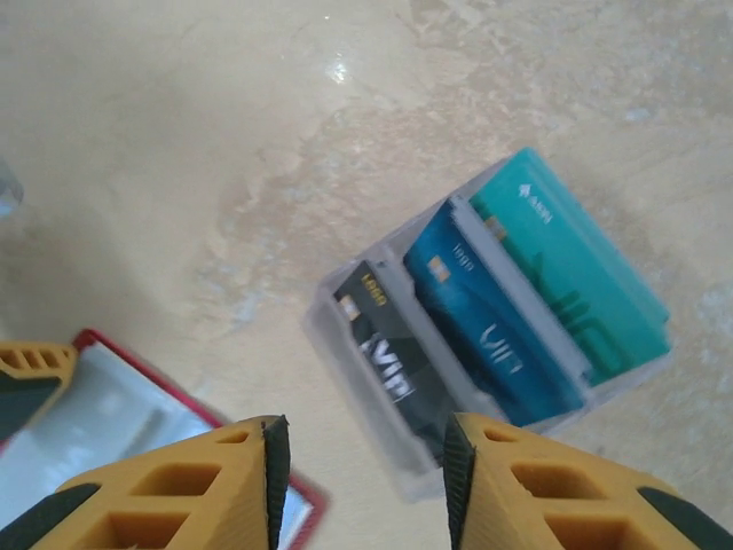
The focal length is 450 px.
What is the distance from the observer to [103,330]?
24.5 cm

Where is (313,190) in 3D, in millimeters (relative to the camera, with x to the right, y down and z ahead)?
(-30, -48, 265)

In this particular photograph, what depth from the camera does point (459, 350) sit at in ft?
0.619

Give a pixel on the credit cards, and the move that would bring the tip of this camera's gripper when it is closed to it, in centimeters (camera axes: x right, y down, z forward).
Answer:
(481,327), offset (4.7, -1.2, 8.7)

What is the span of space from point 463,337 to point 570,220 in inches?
2.47

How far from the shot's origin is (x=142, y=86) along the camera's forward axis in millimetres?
292

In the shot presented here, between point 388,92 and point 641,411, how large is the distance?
8.96 inches

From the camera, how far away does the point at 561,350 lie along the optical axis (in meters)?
0.164

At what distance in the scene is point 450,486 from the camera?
0.299 feet

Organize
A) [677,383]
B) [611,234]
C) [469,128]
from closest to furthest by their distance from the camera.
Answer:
1. [677,383]
2. [611,234]
3. [469,128]

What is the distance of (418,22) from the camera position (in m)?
0.298

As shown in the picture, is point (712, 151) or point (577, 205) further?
point (712, 151)

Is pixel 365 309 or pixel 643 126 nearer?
pixel 365 309

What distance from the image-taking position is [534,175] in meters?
0.182

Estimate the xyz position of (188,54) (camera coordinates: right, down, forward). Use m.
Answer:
(-0.117, -0.145, 0.298)

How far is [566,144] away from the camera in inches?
10.50

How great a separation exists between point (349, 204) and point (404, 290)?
8.7cm

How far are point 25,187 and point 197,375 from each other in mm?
164

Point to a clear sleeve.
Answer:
(345, 315)
